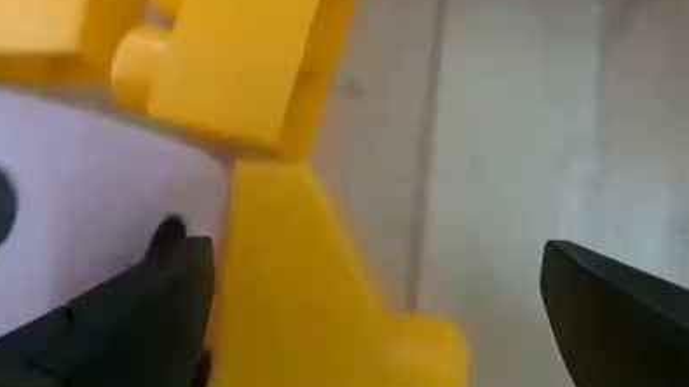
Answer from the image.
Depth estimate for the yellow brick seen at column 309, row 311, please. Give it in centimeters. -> 12.6 cm
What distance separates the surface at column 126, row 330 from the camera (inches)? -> 2.8 in
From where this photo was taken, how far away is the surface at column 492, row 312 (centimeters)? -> 15.4 cm
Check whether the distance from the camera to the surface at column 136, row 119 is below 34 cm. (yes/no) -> yes
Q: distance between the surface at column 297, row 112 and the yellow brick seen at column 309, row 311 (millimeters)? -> 53 mm
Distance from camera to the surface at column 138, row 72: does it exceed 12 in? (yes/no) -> no
